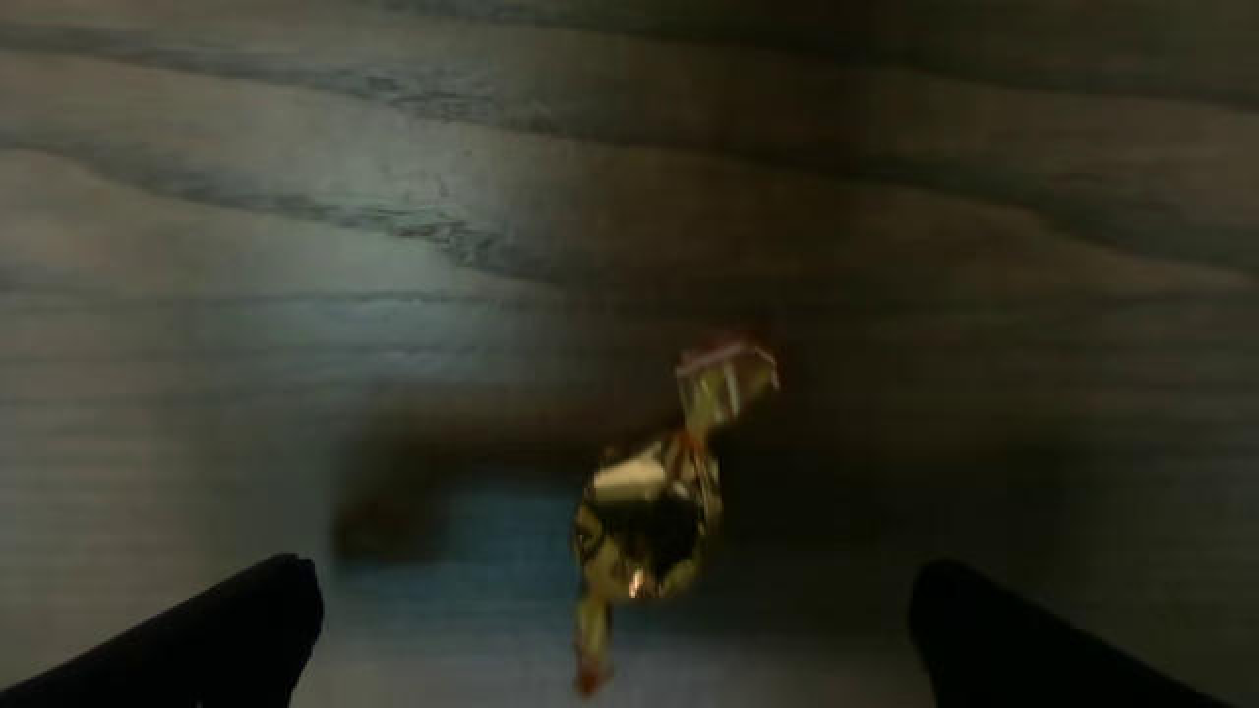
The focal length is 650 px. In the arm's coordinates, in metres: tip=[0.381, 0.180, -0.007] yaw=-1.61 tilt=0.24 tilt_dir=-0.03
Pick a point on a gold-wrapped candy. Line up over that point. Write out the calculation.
Gold-wrapped candy: pixel (650, 516)
Going straight down, the gripper lands at: (627, 557)
Gap right in the image ≈ 0.003 m
Gap up in the image ≈ 0.009 m
Image right, in the arm's axes = (cos(yaw), sin(yaw)) = (cos(-1.61), sin(-1.61)) = (-0.039, -0.999)
Image up, in the arm's axes = (-sin(yaw), cos(yaw)) = (0.999, -0.039)
Move = gap right × image right + gap up × image up = 0.003 × (-0.039, -0.999) + 0.009 × (0.999, -0.039) = (0.009, -0.003) m
Target = tip + move = (0.381, 0.180) + (0.009, -0.003) = (0.390, 0.177) m
Length of the move = √(0.009² + (-0.003)²) = 0.009 m
Lined up already (within 0.02 m)? 0.009 < 0.02, so yes
